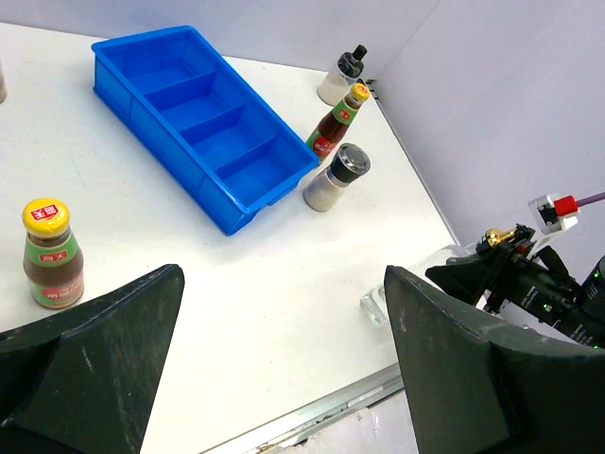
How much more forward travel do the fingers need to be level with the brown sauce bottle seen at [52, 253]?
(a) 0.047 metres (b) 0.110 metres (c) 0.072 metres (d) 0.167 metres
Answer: (b) 0.110 metres
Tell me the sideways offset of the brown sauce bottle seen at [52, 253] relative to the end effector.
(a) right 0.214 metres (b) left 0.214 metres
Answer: (b) left 0.214 metres
